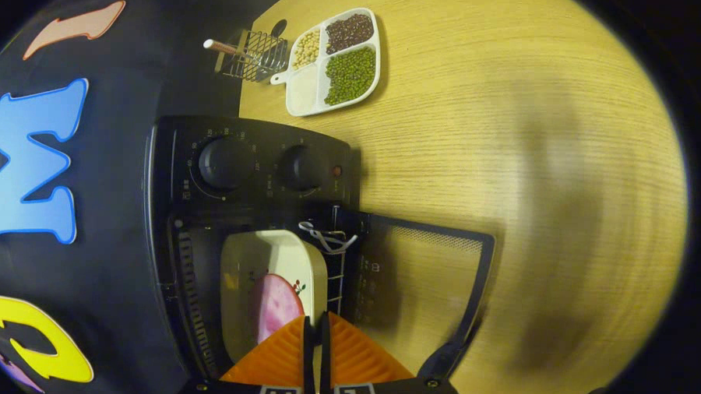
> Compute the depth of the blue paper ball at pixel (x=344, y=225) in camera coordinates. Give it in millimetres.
not visible
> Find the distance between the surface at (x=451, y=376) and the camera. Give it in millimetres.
180
